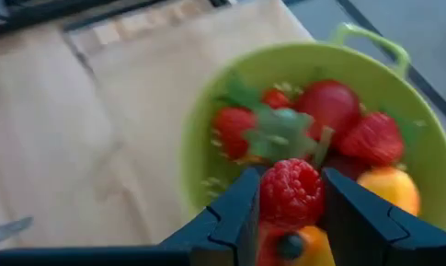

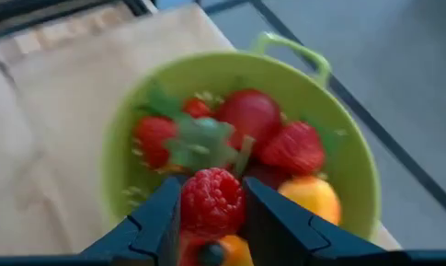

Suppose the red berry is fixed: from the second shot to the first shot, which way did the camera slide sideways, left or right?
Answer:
left
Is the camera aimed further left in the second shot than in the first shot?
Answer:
no
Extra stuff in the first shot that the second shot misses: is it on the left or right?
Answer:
left
